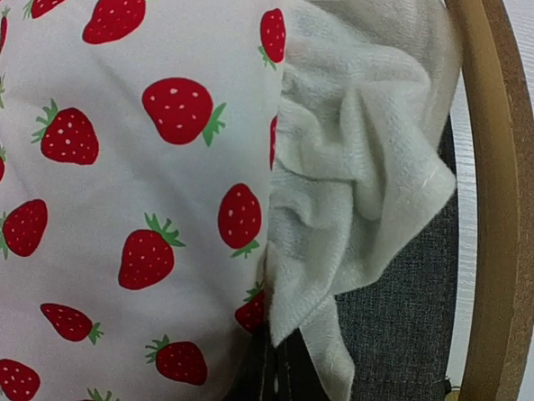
Tell me how much farther the gripper must advance to line up with the heaped white strawberry-print duvet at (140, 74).
A. 0.8 in
B. 3.6 in
C. 1.7 in

A. 0.8 in

Is the pointing axis of your fingers within 2 in of the heaped white strawberry-print duvet?
A. Yes
B. No

B. No

